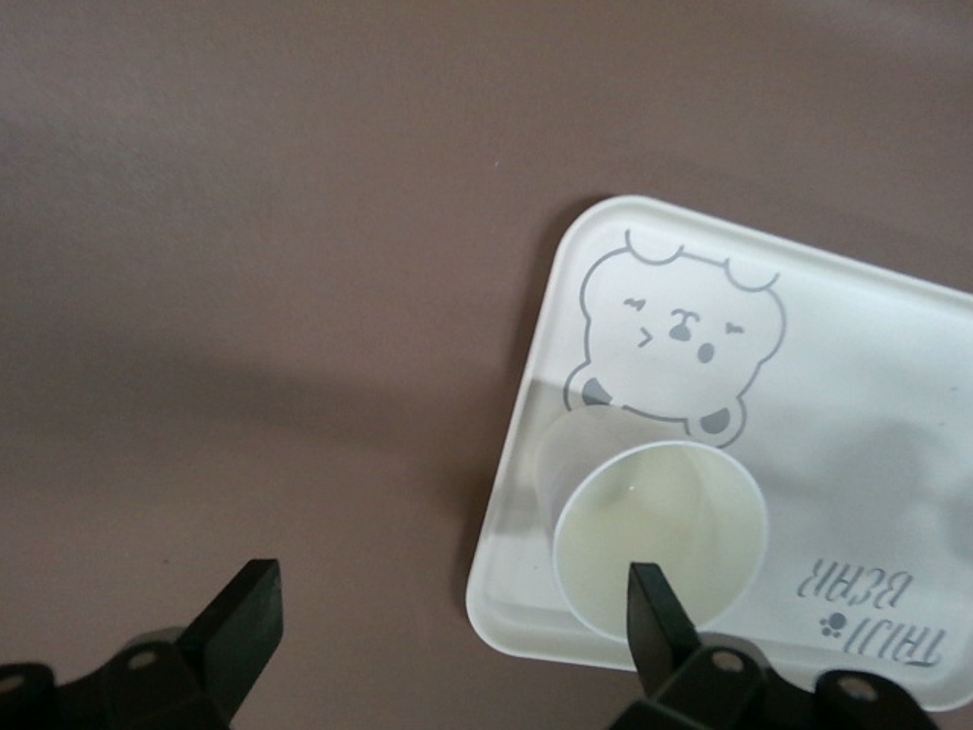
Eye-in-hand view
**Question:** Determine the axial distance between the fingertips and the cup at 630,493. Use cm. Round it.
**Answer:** 11 cm

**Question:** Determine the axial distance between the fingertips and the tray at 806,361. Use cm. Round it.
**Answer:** 12 cm

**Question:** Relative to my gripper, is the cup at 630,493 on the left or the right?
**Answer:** right

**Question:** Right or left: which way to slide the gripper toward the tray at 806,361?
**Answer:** right

